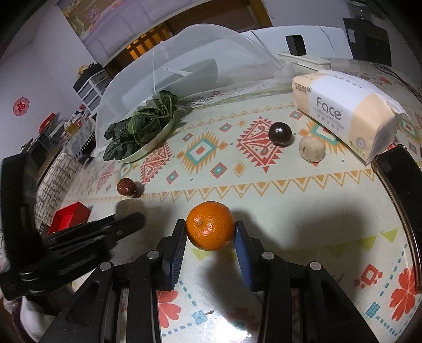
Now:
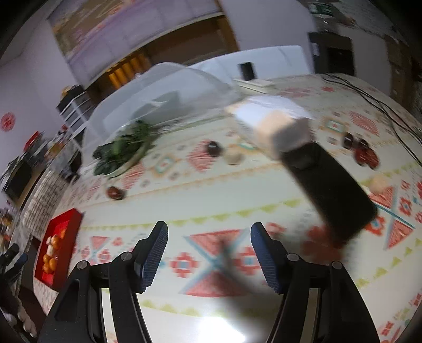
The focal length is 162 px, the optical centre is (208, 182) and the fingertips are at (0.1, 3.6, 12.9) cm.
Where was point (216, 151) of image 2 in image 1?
[282, 138]
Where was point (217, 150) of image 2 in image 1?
[285, 136]
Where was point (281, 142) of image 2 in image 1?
[380, 141]
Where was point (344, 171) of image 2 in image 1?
out of view
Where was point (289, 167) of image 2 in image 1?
[385, 178]
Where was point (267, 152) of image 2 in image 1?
[356, 150]
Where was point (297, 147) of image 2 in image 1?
[387, 150]
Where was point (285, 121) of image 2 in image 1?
[388, 113]
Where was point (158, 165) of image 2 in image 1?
[191, 151]
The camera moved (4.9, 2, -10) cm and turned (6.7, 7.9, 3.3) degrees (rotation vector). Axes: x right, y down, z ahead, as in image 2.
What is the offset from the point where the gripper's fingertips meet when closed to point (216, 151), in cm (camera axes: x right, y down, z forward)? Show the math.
Match in image 1: (282, 138)
Lens distortion: too large to triangulate
Depth by eye ≈ 28.1 cm
Right of the camera = (x − centre x) × depth / focal length = (216 − 208) × 28.1 / 162 = 1.4 cm
Down from the camera = (y − centre y) × depth / focal length = (151 − 182) × 28.1 / 162 = -5.4 cm
Offset = (right, down, depth) − fingertips = (1.4, -5.4, 28.1) − (0.1, 3.6, 12.9) = (1.3, -9.0, 15.2) cm
Between the fingers? no
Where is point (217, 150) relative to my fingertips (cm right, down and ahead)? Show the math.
Match in image 1: (285, 136)
Lens distortion: too large to triangulate
Depth by eye ≈ 28.0 cm
Right of the camera = (x − centre x) × depth / focal length = (217 − 208) × 28.0 / 162 = 1.6 cm
Down from the camera = (y − centre y) × depth / focal length = (150 − 182) × 28.0 / 162 = -5.5 cm
Offset = (right, down, depth) − fingertips = (1.6, -5.5, 28.0) − (0.1, 3.6, 12.9) = (1.5, -9.1, 15.1) cm
Between the fingers? no
